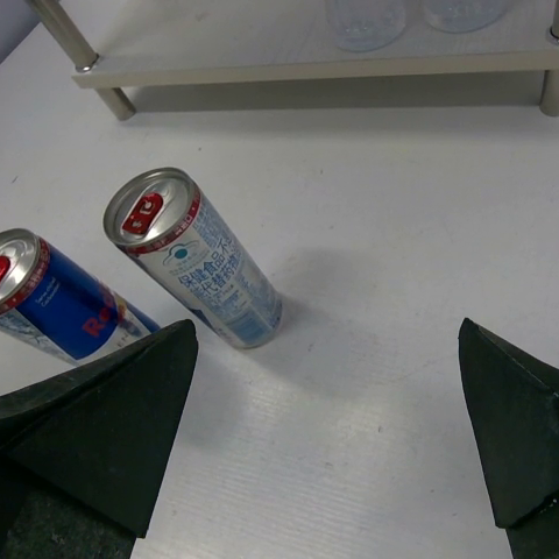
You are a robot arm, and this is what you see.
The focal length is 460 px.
finger-to-cans located at (41,297) gap	17.6 cm.
